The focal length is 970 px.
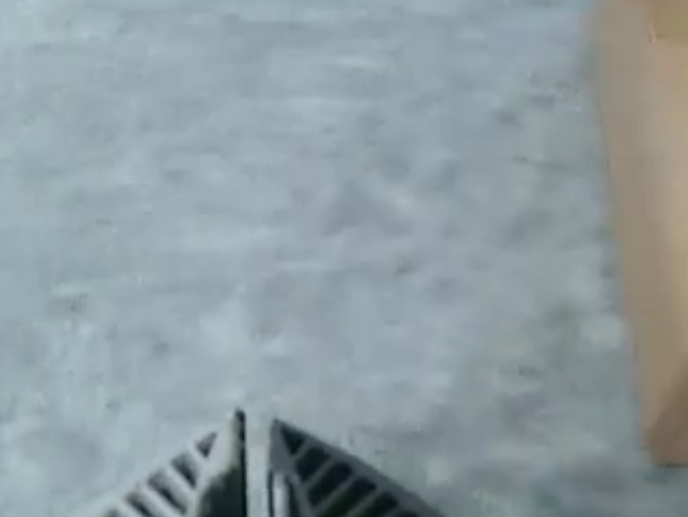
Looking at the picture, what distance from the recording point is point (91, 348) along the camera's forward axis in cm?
21.0

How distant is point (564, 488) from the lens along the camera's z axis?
0.659 feet

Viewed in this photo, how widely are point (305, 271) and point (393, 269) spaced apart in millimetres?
20

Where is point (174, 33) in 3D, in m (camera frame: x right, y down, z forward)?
(-0.046, -0.060, 0.263)

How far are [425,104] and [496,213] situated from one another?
0.038 meters

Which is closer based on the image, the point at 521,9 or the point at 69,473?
the point at 69,473

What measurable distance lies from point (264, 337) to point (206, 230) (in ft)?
0.103

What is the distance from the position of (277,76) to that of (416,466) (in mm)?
112

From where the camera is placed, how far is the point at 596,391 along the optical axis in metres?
0.214

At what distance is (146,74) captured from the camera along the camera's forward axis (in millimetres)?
254

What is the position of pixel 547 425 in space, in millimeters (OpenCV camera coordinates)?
(44, 36, 209)

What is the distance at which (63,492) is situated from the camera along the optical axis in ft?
0.635

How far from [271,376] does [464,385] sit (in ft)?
0.140

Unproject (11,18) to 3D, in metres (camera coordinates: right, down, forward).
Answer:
(-0.089, -0.064, 0.265)

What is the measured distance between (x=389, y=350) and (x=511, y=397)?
0.029 m

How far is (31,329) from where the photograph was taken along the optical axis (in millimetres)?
212

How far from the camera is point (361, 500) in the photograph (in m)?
0.110

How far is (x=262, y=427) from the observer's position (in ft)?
0.661

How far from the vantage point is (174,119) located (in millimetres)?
246
